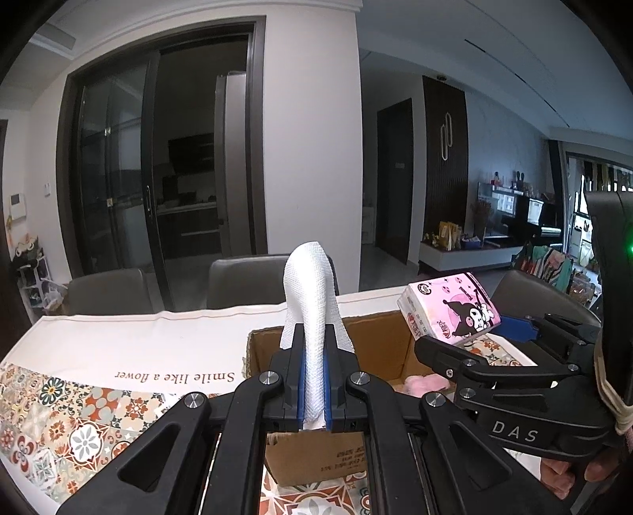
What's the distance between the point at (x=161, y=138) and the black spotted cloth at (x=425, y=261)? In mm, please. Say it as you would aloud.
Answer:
No black spotted cloth in view.
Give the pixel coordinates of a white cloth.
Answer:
(x=313, y=309)
